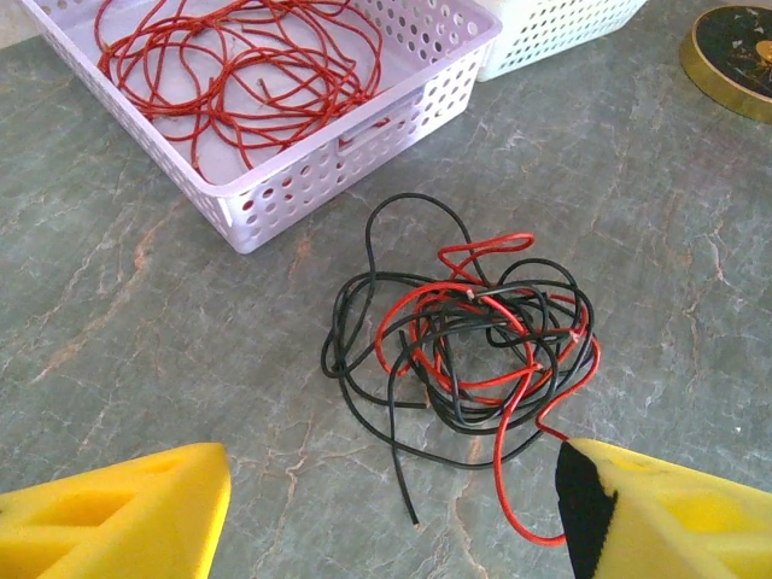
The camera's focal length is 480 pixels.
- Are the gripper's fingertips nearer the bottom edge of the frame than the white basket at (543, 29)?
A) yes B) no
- A) yes
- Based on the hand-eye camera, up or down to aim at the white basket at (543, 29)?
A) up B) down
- A) up
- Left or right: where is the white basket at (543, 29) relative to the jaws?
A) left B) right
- B) right
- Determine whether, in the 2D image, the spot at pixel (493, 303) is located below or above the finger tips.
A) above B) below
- A) above
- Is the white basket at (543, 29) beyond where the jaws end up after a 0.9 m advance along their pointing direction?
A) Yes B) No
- B) No
